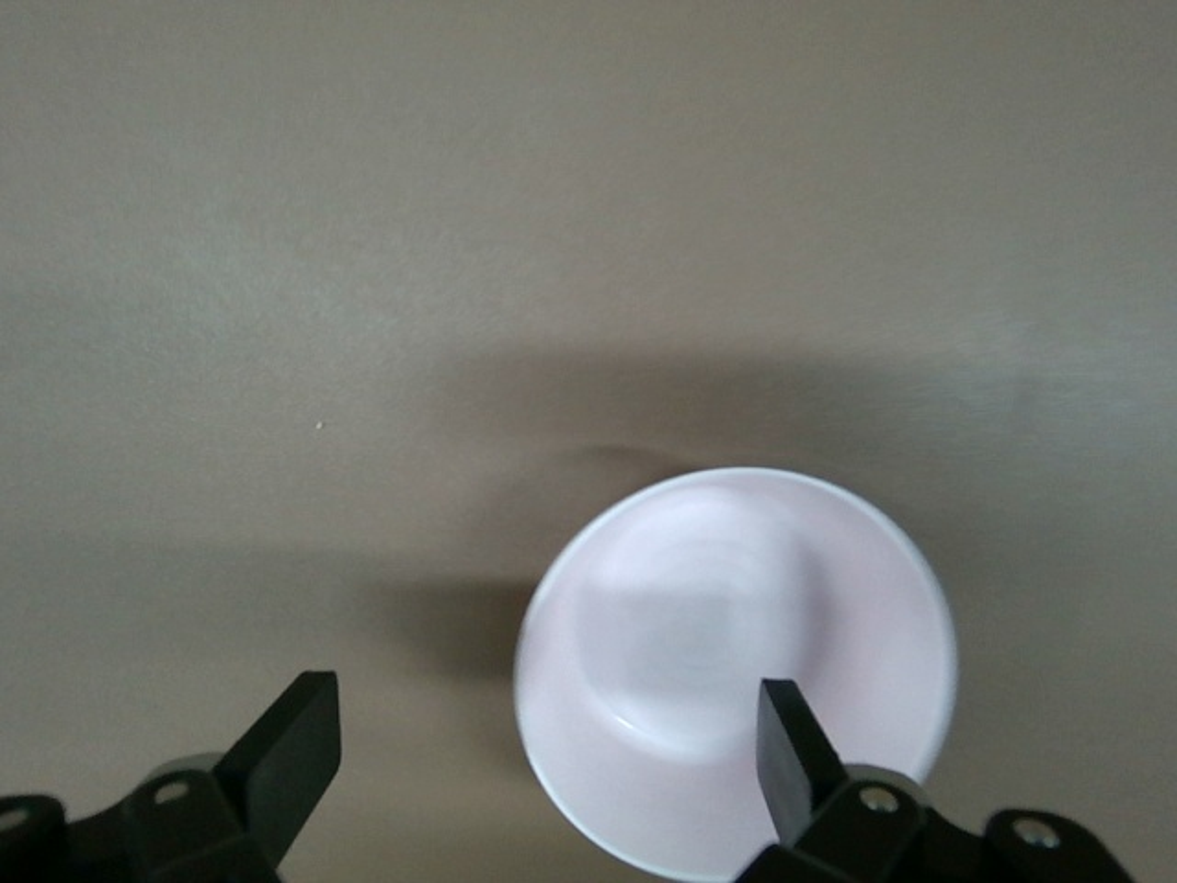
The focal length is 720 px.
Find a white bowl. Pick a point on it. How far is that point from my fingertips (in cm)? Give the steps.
Where the fingertips would meet: at (549, 719), depth ≈ 16.4 cm
White bowl: at (721, 580), depth ≈ 22.9 cm
Ahead = object depth − fingertip depth = 22.9 − 16.4 = 6.5 cm
Right of the fingertips ≈ 5.1 cm
Down from the fingertips ≈ -2.0 cm
Straight-line distance = √(ahead² + right² + down²) = √(6.5² + 5.1² + (-2.0)²) = 8.5 cm
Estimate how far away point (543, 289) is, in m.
0.219
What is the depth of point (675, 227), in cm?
21.8
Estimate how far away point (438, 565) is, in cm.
22.7
